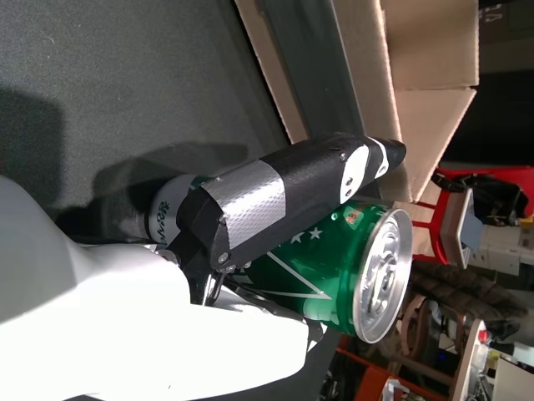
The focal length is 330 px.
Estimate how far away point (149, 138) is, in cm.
18.1
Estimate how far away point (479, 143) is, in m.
2.719
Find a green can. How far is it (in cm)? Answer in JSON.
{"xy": [340, 273], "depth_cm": 11.2}
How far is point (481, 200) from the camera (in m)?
1.634
